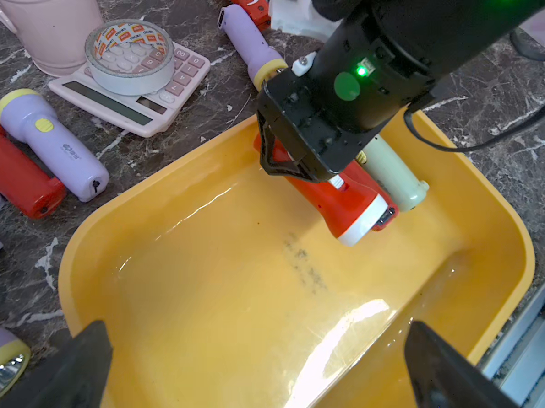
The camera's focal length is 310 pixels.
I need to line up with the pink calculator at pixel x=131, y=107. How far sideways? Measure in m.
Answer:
0.133 to the left
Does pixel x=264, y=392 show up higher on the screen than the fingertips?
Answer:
no
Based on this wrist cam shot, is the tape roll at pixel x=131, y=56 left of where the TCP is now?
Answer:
yes
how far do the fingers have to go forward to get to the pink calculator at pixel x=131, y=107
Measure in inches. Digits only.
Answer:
9.9
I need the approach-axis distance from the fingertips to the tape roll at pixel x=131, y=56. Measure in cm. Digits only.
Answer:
31.4
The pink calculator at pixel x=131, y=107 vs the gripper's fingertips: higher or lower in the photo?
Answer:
higher
